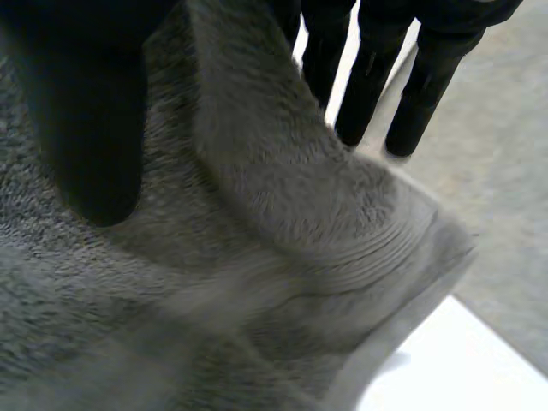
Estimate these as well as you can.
Is the surface at column 528, row 318 further away from the camera than the surface at column 426, row 132?
Answer:
No
Give me the depth of the surface at column 522, row 91. Give it in centimeters. Answer in a sentence.
Answer:
I'd estimate 54.2 centimetres.
Which is farther from the spot the photo was taken from, the surface at column 503, row 118 or the surface at column 505, row 318? Answer in a sentence.
Answer:
The surface at column 503, row 118 lies farther out.
Give the depth of the surface at column 511, row 116 relative to the camera. Give it in centimeters. Tell me briefly.
Answer:
About 54.4 centimetres from the camera.
